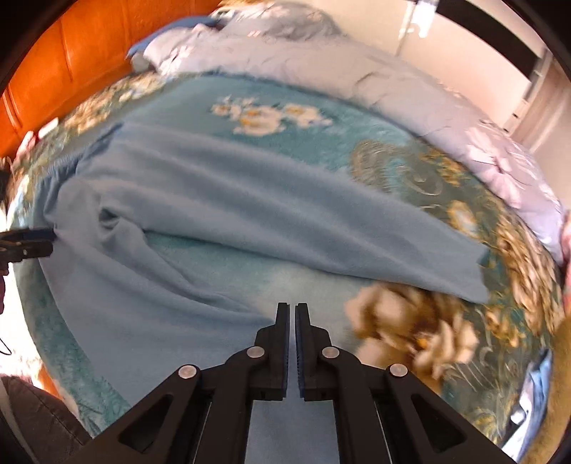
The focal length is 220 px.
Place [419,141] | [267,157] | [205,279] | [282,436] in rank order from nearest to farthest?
[282,436] → [205,279] → [267,157] → [419,141]

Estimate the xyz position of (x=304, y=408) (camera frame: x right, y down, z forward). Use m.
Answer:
(0.012, 0.121, 0.138)

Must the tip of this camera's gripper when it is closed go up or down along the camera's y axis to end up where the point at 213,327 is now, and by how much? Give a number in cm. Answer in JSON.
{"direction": "down", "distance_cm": 2.4}

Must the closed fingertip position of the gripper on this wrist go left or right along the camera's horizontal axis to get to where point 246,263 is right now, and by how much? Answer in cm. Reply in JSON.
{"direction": "left", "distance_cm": 3.9}

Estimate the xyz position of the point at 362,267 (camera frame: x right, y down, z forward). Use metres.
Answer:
(0.064, 0.014, 0.186)

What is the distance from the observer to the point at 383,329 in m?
0.171

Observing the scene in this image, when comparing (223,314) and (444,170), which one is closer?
(223,314)

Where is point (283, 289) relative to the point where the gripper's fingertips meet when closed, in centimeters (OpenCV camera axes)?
(-0.6, -0.5, 5.3)

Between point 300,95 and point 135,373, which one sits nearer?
point 135,373

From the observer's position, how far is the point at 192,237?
196mm

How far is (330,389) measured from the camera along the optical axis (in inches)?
2.60

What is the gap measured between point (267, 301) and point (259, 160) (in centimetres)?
16.0

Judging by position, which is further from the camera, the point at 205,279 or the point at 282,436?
the point at 205,279

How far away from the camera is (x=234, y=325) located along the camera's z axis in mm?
165

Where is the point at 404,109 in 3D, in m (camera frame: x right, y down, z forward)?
(0.230, -0.285, 0.328)

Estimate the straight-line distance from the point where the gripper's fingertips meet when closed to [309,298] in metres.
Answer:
0.054

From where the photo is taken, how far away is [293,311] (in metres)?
0.173

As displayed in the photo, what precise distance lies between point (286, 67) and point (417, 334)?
1.802 ft

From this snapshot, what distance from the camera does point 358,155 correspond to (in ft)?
0.934

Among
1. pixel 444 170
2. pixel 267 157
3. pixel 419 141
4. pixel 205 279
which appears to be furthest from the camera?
pixel 419 141

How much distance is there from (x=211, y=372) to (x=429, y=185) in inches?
13.88

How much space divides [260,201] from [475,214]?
342 millimetres

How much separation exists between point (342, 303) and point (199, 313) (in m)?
0.120

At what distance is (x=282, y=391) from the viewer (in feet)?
0.219

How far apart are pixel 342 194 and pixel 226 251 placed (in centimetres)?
13.3

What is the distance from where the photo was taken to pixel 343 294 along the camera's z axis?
184 millimetres

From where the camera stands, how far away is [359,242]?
0.193m
